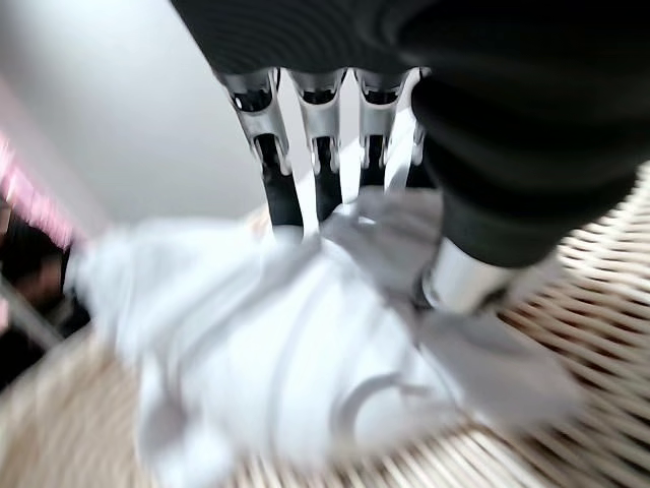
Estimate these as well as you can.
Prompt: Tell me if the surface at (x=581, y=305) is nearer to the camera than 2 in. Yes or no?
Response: no

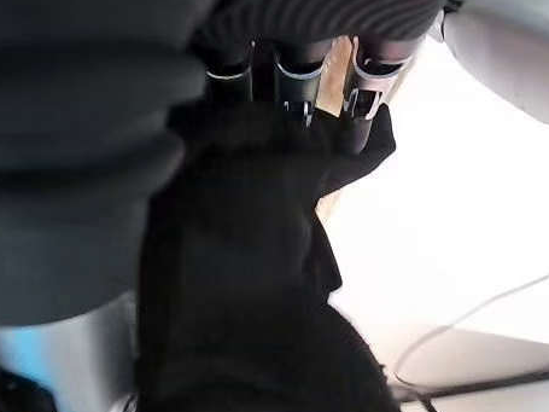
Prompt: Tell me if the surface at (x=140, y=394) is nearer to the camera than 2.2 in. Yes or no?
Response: no

